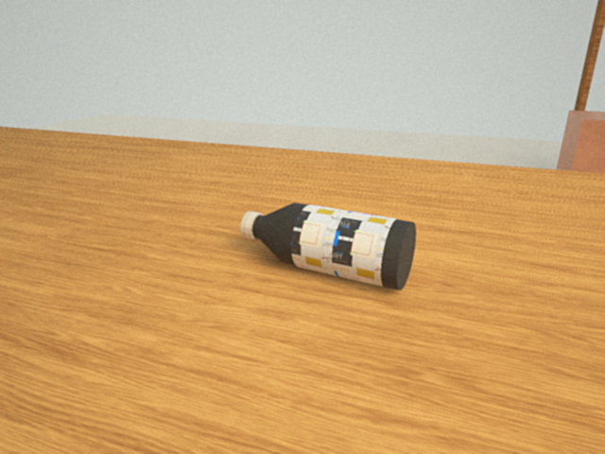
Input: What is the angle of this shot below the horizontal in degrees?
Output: 22 deg
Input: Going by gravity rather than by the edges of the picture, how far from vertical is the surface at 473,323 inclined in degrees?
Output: 90 deg
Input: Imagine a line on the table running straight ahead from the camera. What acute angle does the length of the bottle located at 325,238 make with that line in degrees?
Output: 63 deg
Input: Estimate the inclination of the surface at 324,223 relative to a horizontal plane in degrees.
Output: 37 deg
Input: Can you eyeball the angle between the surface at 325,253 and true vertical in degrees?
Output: 4 deg
